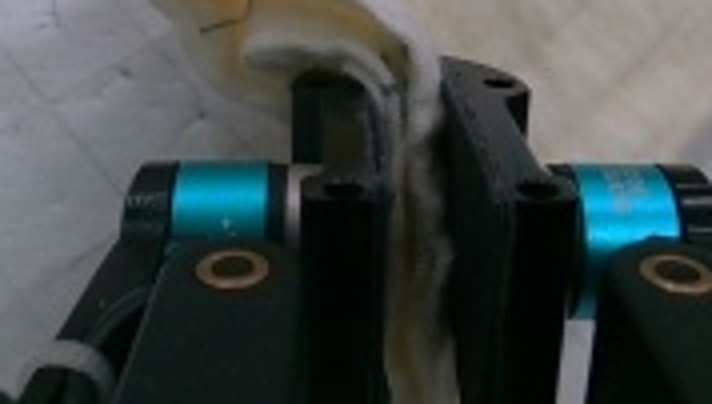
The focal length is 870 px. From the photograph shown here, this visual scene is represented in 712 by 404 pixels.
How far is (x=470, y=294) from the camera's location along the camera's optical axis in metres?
0.090

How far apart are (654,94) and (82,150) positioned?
10.1cm

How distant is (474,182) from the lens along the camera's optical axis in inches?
3.48

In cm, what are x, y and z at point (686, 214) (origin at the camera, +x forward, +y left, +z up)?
(8.4, -3.1, -0.1)

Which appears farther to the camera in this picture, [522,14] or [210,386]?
[522,14]

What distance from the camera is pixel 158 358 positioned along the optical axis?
0.062 metres

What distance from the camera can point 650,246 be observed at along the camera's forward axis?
77 millimetres

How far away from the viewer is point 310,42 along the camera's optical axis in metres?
0.114

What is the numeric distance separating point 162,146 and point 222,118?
0.012 meters

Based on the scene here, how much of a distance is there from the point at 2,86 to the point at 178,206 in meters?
0.064

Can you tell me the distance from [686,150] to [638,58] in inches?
0.79

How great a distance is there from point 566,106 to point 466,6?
0.025 metres

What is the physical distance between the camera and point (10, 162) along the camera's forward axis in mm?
128

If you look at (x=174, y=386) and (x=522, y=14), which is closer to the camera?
(x=174, y=386)

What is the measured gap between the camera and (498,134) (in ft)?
0.296

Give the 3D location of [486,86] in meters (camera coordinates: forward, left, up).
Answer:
(0.104, -0.015, 0.014)

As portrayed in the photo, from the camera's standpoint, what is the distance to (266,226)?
84mm

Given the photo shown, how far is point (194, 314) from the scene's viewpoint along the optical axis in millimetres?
67

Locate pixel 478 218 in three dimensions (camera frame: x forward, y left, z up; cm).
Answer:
(8.7, -1.2, -0.1)
